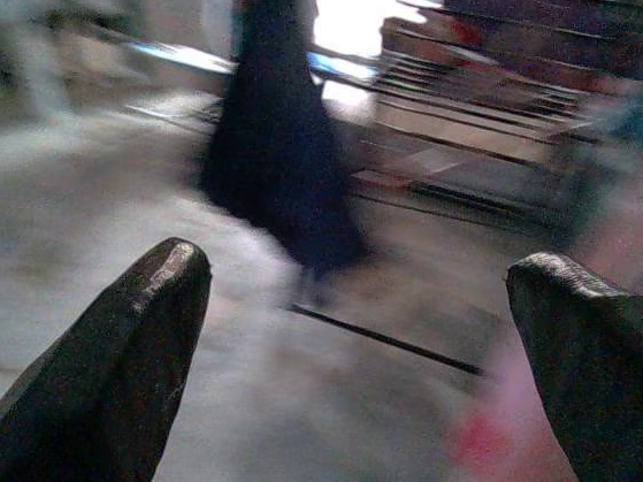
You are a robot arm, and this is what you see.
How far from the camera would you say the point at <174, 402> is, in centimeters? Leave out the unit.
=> 8.5
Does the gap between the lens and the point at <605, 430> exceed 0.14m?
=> no
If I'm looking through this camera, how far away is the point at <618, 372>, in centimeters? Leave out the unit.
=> 6.8
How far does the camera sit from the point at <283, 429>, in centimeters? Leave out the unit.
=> 87.9
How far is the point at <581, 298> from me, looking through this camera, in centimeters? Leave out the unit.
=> 7.8
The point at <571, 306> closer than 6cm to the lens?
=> no
